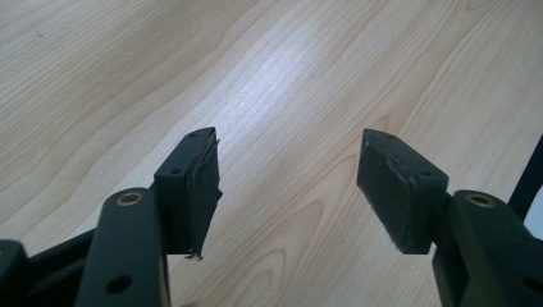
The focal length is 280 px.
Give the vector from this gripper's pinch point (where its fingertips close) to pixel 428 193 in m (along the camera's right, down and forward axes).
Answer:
(0.034, 0.009, -0.034)

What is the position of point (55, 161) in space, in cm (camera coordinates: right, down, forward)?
(-12.5, 0.5, 15.9)

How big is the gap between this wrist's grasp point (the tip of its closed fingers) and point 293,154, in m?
0.067

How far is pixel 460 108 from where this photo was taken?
8.09 inches

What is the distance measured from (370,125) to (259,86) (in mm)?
81

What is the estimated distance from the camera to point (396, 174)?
0.283 feet

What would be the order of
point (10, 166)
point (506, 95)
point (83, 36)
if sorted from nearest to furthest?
1. point (10, 166)
2. point (83, 36)
3. point (506, 95)

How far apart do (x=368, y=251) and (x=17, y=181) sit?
20.4 cm

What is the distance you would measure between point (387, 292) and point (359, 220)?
43 millimetres

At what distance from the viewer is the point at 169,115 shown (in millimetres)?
176

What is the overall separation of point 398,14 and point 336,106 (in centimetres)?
10.7

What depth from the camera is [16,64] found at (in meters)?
0.173

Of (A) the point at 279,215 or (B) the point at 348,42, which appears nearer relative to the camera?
(A) the point at 279,215

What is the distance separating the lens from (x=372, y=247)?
166mm

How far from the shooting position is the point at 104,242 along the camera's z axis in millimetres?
59

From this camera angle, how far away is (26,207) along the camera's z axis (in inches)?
5.91

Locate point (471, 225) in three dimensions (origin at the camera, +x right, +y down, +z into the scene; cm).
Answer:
(4.6, 1.7, 6.3)

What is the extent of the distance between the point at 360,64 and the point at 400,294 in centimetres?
15.5

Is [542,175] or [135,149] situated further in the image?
[542,175]

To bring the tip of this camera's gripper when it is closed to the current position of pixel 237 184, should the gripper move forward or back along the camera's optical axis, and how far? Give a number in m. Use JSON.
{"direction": "forward", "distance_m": 0.057}

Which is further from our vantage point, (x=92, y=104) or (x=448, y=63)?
(x=448, y=63)

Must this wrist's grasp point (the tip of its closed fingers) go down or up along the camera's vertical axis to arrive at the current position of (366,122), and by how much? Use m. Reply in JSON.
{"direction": "up", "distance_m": 0.024}

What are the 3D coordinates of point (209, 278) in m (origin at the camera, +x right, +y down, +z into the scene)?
(-0.034, 0.068, 0.151)

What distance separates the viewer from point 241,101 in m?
0.185

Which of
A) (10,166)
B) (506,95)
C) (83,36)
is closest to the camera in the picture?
(10,166)

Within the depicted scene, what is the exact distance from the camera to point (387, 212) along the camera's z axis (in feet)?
0.304

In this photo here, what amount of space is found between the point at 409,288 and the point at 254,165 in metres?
0.117
